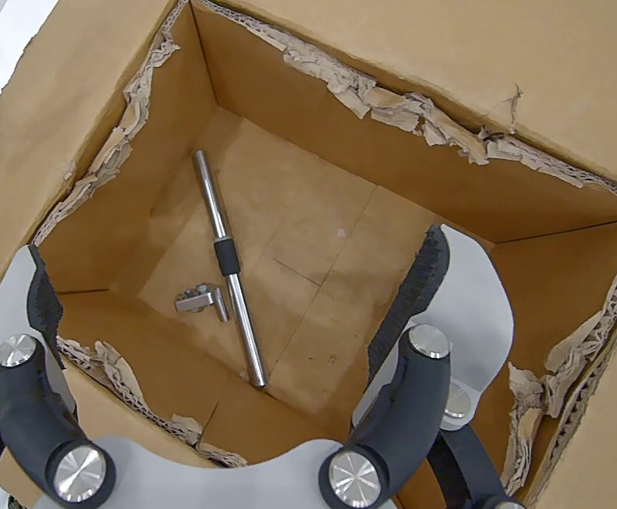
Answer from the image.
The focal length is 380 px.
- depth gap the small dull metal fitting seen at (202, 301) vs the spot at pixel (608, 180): 12.1 centimetres
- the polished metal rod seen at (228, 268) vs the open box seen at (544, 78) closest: the open box
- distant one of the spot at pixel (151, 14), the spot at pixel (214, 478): the spot at pixel (151, 14)
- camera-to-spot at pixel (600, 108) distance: 22.3 centimetres
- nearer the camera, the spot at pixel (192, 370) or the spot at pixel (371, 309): the spot at pixel (192, 370)
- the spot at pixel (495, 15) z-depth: 22.2 centimetres
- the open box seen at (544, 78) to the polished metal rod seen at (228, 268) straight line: 26.8 centimetres
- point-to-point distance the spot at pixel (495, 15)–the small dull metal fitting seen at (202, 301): 30.7 centimetres
